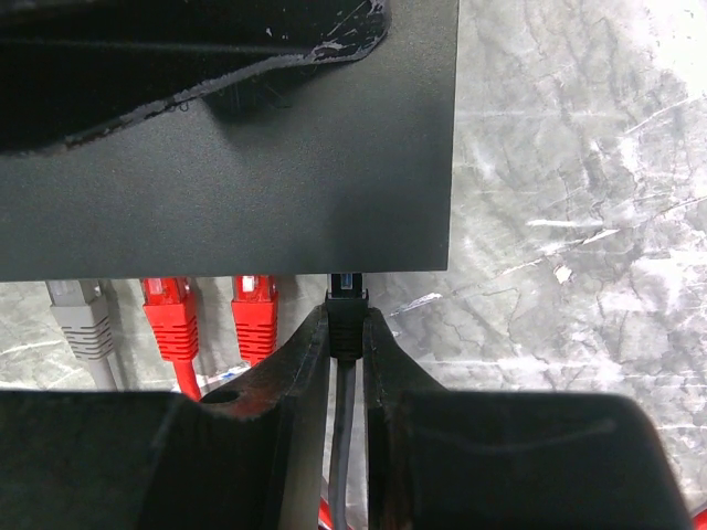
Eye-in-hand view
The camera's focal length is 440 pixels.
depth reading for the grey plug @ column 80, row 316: 13.9 centimeters.
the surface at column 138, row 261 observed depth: 11.9 centimeters.
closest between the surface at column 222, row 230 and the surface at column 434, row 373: The surface at column 222, row 230.
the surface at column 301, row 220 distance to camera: 11.7 centimeters.
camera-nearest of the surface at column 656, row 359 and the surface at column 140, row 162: The surface at column 140, row 162.
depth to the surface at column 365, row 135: 11.1 centimeters.
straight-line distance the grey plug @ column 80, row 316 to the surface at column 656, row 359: 20.2 centimeters.
